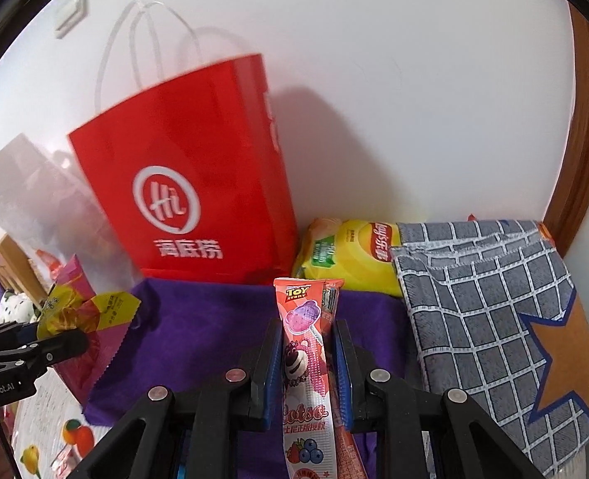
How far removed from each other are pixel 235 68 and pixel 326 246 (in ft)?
0.729

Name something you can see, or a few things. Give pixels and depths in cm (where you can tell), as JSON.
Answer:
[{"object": "purple cloth", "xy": [203, 336], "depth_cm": 28.2}, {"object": "slim pink Lotso candy packet", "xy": [309, 378], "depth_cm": 8.3}, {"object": "orange star", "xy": [571, 359]}]

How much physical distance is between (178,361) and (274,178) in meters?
0.238

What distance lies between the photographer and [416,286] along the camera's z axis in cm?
22.8

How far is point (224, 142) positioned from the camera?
190mm

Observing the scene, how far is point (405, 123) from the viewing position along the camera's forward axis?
27.6 cm

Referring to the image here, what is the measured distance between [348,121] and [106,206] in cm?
31.8

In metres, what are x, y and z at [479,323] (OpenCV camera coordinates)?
(0.200, 0.087, 0.213)

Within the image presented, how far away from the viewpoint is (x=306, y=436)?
68 millimetres

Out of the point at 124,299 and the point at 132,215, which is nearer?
the point at 124,299

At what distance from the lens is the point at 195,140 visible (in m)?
0.191

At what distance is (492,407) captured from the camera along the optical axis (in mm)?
143

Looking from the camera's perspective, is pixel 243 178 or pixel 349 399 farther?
pixel 243 178

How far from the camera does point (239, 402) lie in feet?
0.208

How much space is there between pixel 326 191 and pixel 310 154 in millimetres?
58

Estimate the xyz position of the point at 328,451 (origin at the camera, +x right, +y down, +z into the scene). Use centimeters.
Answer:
(1.0, 6.9, 6.2)

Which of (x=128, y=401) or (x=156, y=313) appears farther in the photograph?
(x=156, y=313)

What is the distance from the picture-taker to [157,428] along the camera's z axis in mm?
45
